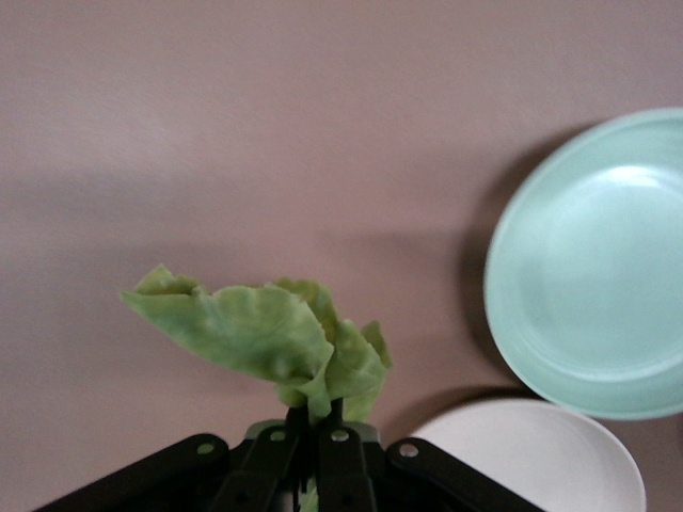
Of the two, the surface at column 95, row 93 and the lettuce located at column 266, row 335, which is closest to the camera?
lettuce located at column 266, row 335
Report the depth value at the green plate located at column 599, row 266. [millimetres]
276
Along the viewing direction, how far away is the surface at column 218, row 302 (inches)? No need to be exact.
5
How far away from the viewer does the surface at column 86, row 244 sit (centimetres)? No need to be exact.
29
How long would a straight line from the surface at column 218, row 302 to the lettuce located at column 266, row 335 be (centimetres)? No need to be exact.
2
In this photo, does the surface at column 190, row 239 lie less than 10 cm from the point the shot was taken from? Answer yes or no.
No
